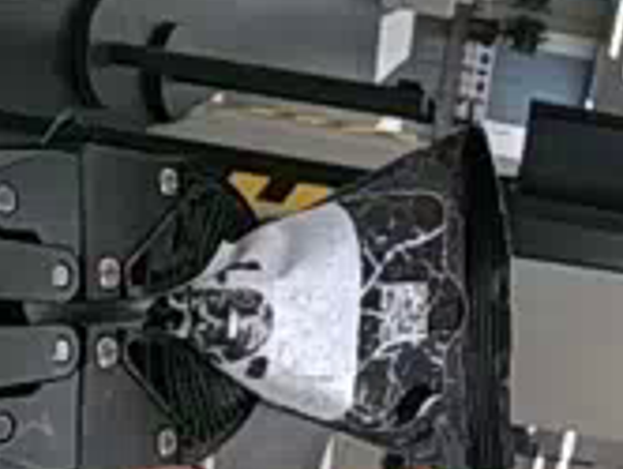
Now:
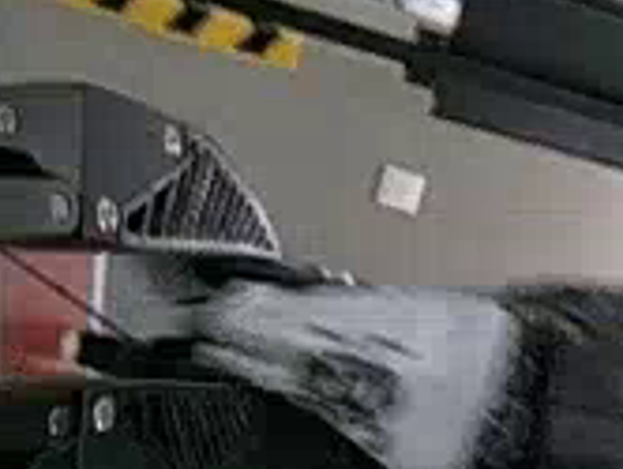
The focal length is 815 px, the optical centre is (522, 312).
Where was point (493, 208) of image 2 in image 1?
[578, 331]
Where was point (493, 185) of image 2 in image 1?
[576, 309]
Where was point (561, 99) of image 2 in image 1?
out of view
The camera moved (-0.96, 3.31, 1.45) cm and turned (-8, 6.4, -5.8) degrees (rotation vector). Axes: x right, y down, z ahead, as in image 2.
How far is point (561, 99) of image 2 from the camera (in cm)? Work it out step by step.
Same point in image 1: out of view, so can't triangulate
Estimated depth ≈ 160.6 cm
